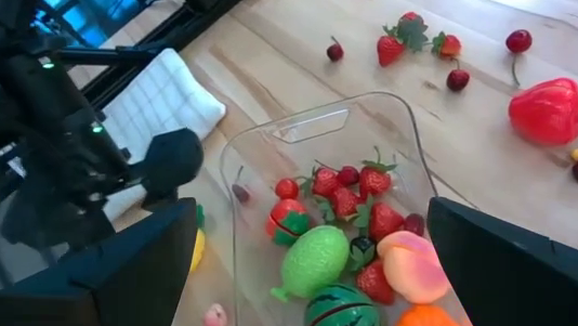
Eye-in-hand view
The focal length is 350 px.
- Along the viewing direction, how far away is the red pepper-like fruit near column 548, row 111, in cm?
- 30.3 centimeters
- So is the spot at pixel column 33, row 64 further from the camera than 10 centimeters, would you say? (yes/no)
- yes
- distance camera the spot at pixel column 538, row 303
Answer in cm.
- 6.9 centimeters
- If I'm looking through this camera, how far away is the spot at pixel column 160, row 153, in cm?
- 29.3 centimeters
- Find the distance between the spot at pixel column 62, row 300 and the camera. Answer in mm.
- 51 millimeters
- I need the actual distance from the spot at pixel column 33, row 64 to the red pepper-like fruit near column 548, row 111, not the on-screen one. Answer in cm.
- 41.6 centimeters
